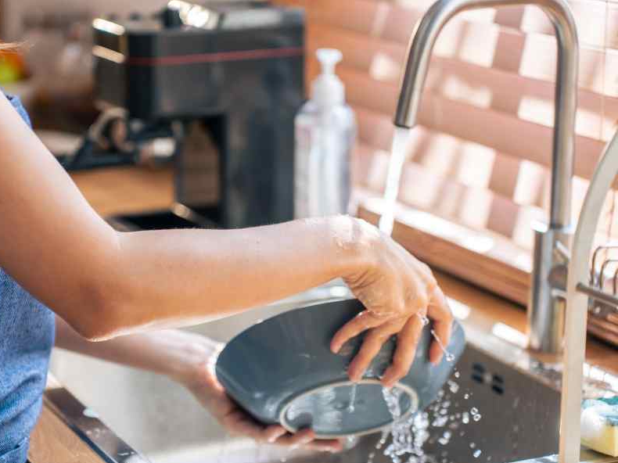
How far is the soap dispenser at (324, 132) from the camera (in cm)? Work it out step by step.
Edge pixels: (327, 48), (322, 215)
True size ≈ 20.5 cm
Apparent size = sqrt((327 - 322)^2 + (215 - 48)^2) = 167 px
Focal length ≈ 1930 px
Depth = focal length * true size / apparent size = 1930 * 20.5 / 167 = 236.9 cm
